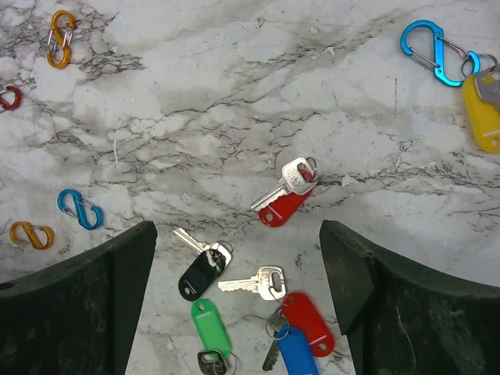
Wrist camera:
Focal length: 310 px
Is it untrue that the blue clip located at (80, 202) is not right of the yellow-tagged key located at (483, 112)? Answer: no
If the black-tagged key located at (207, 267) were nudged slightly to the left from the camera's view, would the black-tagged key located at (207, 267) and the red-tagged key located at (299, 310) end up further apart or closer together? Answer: further apart
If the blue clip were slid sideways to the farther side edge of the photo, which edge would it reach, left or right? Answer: right
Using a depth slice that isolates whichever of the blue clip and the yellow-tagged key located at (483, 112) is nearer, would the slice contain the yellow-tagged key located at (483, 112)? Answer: yes
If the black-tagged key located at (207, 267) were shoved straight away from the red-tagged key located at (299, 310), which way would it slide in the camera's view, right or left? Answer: left
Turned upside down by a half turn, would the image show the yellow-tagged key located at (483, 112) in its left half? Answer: yes
